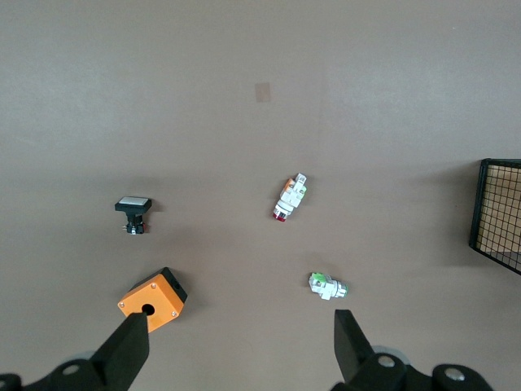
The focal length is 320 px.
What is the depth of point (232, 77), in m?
0.497
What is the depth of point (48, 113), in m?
0.510
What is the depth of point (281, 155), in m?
0.522
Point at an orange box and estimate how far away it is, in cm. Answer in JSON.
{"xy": [159, 296], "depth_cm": 50.7}
